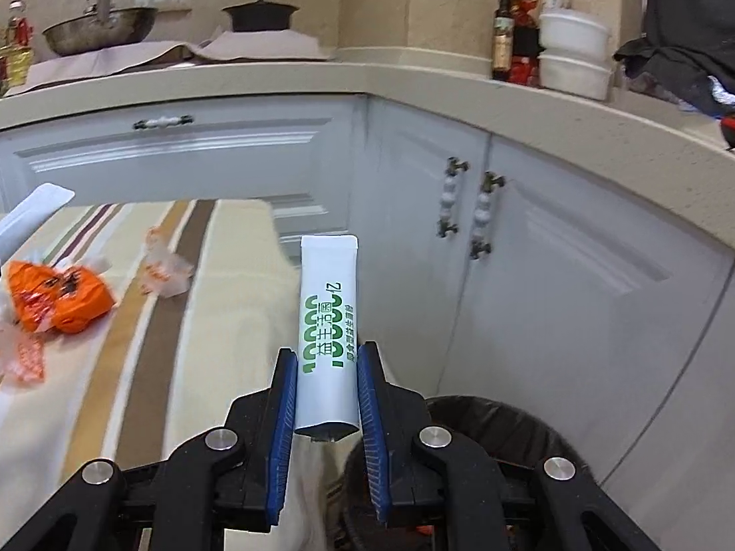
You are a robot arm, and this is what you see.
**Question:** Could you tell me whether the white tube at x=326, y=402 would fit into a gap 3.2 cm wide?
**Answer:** yes

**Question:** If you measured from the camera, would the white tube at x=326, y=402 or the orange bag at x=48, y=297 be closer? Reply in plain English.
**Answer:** Of the white tube at x=326, y=402 and the orange bag at x=48, y=297, nearest the camera position is the white tube.

